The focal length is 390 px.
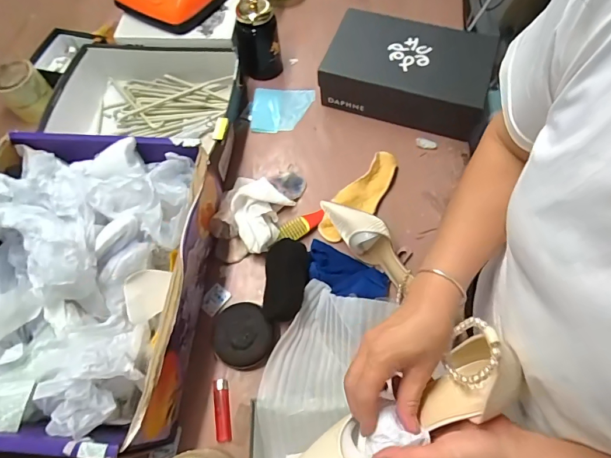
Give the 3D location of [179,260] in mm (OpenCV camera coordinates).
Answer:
(-157, 39, 498)

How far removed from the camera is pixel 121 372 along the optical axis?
457 mm

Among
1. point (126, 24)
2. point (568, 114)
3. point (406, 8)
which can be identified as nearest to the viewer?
point (568, 114)

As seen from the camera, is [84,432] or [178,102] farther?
[178,102]

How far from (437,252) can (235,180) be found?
43.6cm

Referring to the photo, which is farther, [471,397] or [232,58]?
[232,58]

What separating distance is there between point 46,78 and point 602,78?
91.8cm

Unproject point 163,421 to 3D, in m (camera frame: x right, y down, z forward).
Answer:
(-0.177, 0.242, 0.508)

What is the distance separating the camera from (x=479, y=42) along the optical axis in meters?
0.69

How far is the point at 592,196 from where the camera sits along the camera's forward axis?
0.22 meters

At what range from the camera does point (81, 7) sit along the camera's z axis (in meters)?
1.05

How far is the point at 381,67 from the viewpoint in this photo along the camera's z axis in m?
0.69

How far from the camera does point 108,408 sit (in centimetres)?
46.0

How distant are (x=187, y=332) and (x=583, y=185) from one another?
50.3 cm

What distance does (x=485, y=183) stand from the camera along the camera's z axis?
0.40 m

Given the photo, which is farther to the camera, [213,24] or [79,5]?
[79,5]

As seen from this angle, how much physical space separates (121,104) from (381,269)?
1.997 ft

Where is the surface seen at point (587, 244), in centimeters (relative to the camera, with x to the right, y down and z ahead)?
(17.4, 1.0, 23.4)

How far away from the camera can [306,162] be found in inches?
28.81

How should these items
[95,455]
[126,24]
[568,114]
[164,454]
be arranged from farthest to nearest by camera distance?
1. [126,24]
2. [164,454]
3. [95,455]
4. [568,114]

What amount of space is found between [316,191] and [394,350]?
413 millimetres

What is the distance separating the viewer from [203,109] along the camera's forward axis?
765mm

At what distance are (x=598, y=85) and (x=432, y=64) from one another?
0.52 metres
